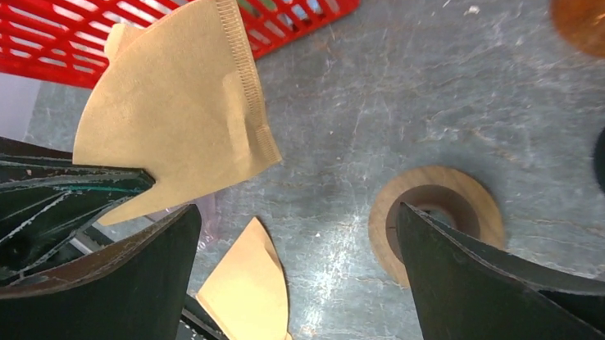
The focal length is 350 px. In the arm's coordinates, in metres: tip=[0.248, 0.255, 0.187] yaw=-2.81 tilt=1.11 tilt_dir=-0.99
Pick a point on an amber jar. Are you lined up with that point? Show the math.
Amber jar: pixel (601, 2)
Going straight down, the gripper lands at: (385, 222)
Error right in the image ≈ 0.159 m
Error up in the image ≈ 0.149 m
Image right, in the arm's axes = (cos(yaw), sin(yaw)) = (cos(-2.81), sin(-2.81)) = (-0.946, -0.326)
Image up, in the arm's axes = (-sin(yaw), cos(yaw)) = (0.326, -0.946)
Move = error right × image right + error up × image up = 0.159 × (-0.946, -0.326) + 0.149 × (0.326, -0.946) = (-0.102, -0.193) m
Goal = tip + move = (0.248, 0.255) + (-0.102, -0.193) = (0.146, 0.062) m
Distance to move = √((-0.102)² + (-0.193)²) = 0.218 m
Lined up (within 0.02 m)? 0.218 ≥ 0.02, so no
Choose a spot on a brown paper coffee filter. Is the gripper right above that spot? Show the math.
Brown paper coffee filter: pixel (174, 122)
Going straight down, the gripper lands at: (385, 222)
Error right in the image ≈ -0.057 m
Error up in the image ≈ 0.044 m
Image right, in the arm's axes = (cos(yaw), sin(yaw)) = (cos(-2.81), sin(-2.81)) = (-0.946, -0.326)
Image up, in the arm's axes = (-sin(yaw), cos(yaw)) = (0.326, -0.946)
Move = error right × image right + error up × image up = -0.057 × (-0.946, -0.326) + 0.044 × (0.326, -0.946) = (0.068, -0.023) m
Goal = tip + move = (0.248, 0.255) + (0.068, -0.023) = (0.316, 0.232) m
Distance to move = √(0.068² + (-0.023)²) = 0.072 m
Lined up (within 0.02 m)? 0.072 ≥ 0.02, so no
